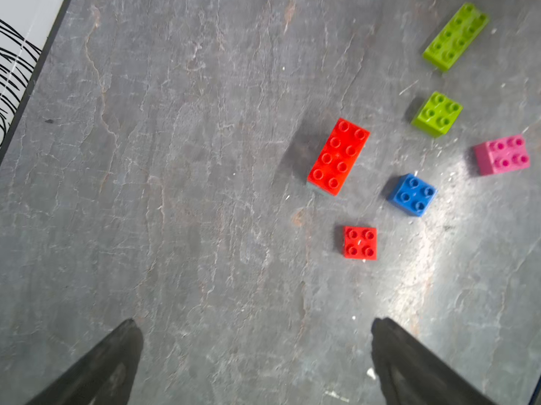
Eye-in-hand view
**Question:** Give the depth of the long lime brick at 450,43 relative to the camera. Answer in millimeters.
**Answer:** 268 mm

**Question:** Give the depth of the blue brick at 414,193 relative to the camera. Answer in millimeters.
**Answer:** 255 mm

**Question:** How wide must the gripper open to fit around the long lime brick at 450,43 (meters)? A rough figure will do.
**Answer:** 0.03 m

